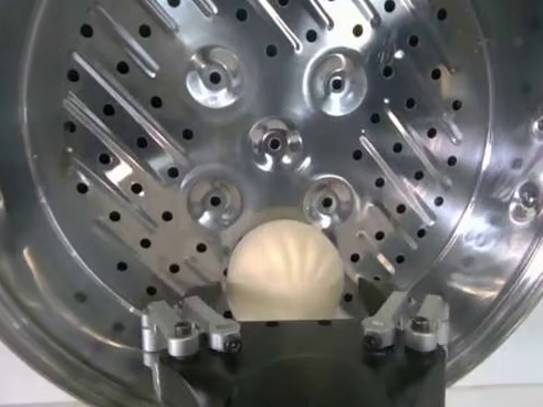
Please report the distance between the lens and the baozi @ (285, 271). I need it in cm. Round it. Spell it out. twenty-three centimetres
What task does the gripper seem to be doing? It seems to be picking up or placing a pale bun in a metal steamer.
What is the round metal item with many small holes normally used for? It is normally used for steaming food.
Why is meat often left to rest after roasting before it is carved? Resting helps the meat keep more of its juices when it is cut.
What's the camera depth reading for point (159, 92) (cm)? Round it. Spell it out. twenty-one centimetres
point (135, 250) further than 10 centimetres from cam yes
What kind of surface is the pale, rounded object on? A shiny metal surface with holes
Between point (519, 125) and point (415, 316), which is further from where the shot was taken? point (519, 125)
